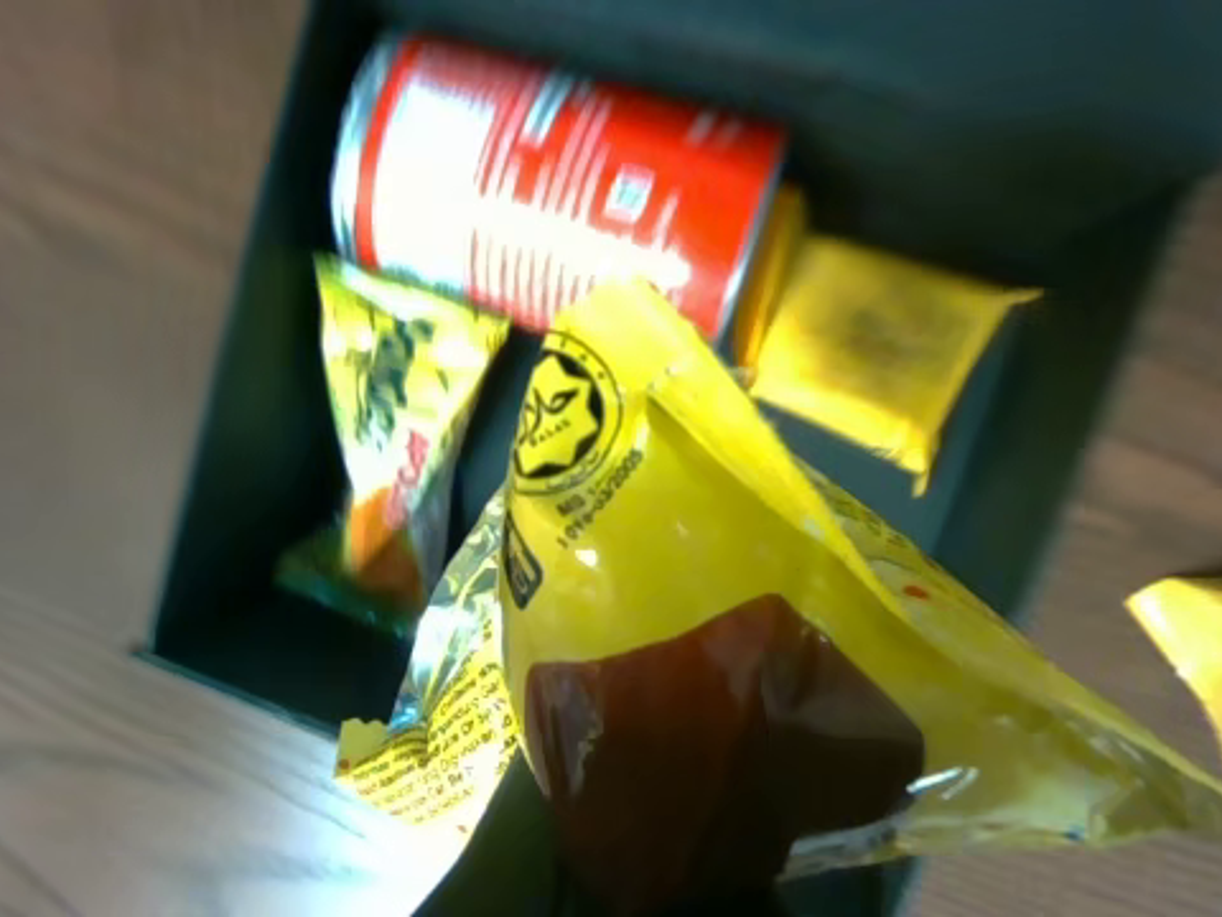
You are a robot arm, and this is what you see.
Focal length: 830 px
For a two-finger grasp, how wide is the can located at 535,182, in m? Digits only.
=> 0.061
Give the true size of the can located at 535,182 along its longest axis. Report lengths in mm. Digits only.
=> 101
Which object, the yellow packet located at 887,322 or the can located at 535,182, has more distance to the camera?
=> yellow packet
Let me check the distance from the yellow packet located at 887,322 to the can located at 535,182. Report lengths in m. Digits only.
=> 0.099
